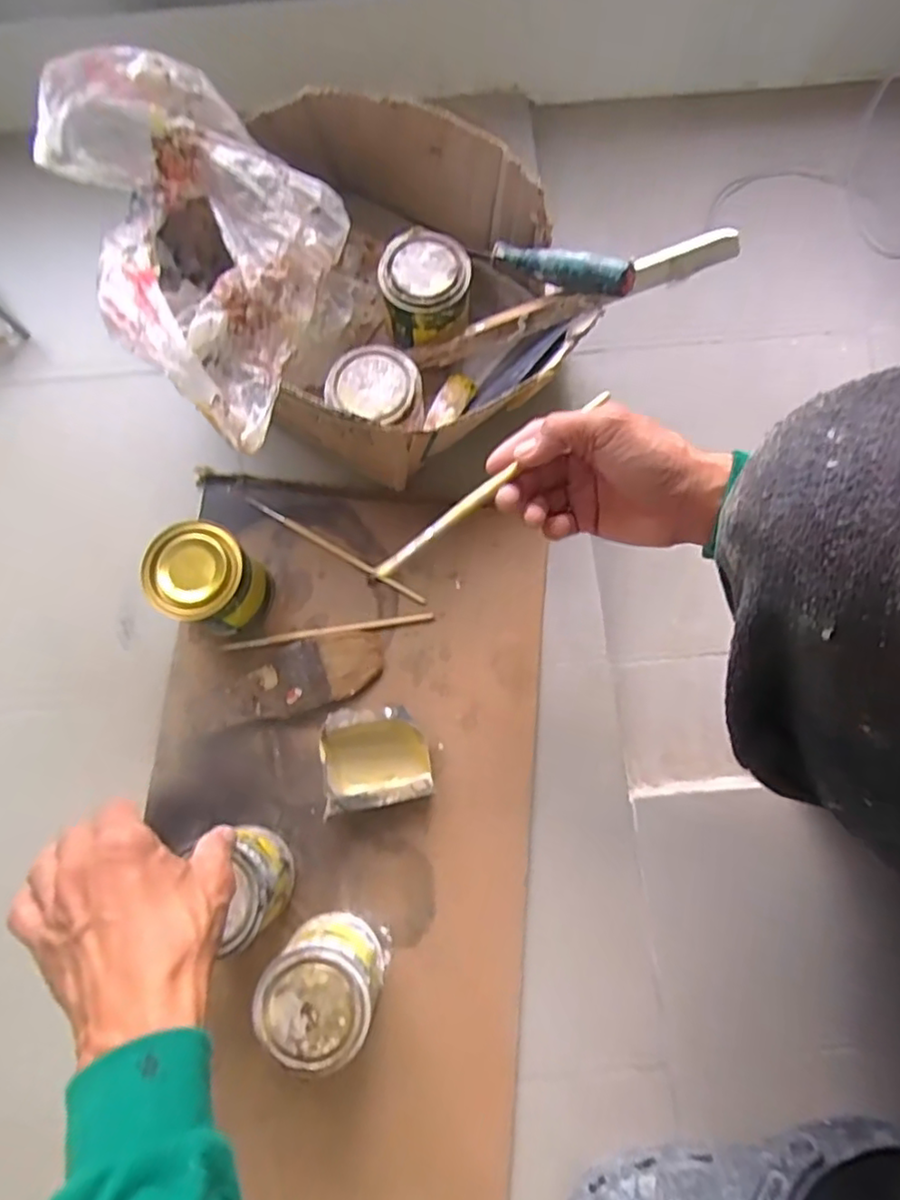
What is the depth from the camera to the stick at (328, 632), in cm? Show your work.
Opposite edges: (221, 648), (435, 617)
Actual size parallel to the image plane ≈ 17.6 cm
Apparent size = √((435 − 221)² + (648 − 617)²) = 216 px
Focal length ≈ 650 px
Distance = focal length × actual size / apparent size = 650 × 17.6 / 216 = 53.0 cm
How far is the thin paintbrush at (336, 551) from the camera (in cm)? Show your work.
Opposite edges: (249, 497), (425, 605)
Actual size parallel to the image plane ≈ 17.3 cm
Apparent size = √((425 − 249)² + (605 − 497)²) = 206 px
Distance = focal length × actual size / apparent size = 650 × 17.3 / 206 = 54.6 cm
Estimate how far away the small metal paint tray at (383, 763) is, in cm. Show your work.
Opposite edges: (320, 762), (431, 762)
Actual size parallel to the image plane ≈ 8.4 cm
Apparent size = 431 − 320 = 111 px
Distance = focal length × actual size / apparent size = 650 × 8.4 / 111 = 49.2 cm
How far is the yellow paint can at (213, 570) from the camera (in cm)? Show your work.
Opposite edges: (140, 579), (271, 579)
Actual size parallel to the image plane ≈ 10.1 cm
Apparent size = 271 − 140 = 131 px
Distance = focal length × actual size / apparent size = 650 × 10.1 / 131 = 50.1 cm
